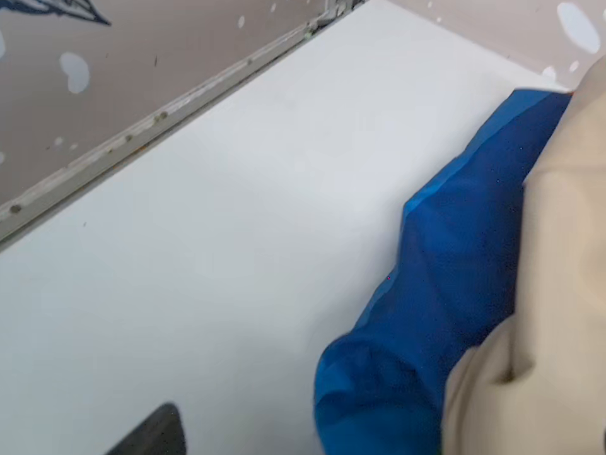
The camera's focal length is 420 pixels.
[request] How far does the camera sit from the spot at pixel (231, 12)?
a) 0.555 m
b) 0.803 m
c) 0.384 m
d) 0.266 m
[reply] c
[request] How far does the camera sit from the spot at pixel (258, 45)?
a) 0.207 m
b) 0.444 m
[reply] b
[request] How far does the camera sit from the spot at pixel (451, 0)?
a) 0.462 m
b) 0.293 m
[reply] a
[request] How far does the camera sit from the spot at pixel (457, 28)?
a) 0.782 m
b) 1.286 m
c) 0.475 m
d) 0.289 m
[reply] c
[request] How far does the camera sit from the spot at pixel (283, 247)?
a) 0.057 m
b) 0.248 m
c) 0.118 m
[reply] b
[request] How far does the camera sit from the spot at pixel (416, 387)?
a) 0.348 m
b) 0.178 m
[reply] b
